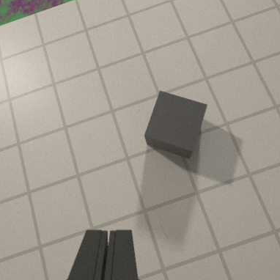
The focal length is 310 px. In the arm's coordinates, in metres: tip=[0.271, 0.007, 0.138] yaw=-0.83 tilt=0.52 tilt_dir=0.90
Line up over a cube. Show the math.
Cube: at (175, 124)
Going straight down, the gripper lands at: (133, 231)
Error right in the picture ≈ 0.030 m
Error up in the picture ≈ 0.063 m
Picture right, in the arm's axes = (cos(yaw), sin(yaw)) = (cos(-0.83), sin(-0.83)) = (0.675, -0.738)
Picture up, in the arm's axes = (-sin(yaw), cos(yaw)) = (0.738, 0.675)
Move = error right · picture right + error up · picture up = 0.030 · (0.675, -0.738) + 0.063 · (0.738, 0.675) = (0.067, 0.020) m
Goal = tip + move = (0.271, 0.007) + (0.067, 0.020) = (0.338, 0.027) m
Length of the move = √(0.067² + 0.020²) = 0.070 m
Already lined up (within 0.02 m)? 0.070 ≥ 0.02, so no
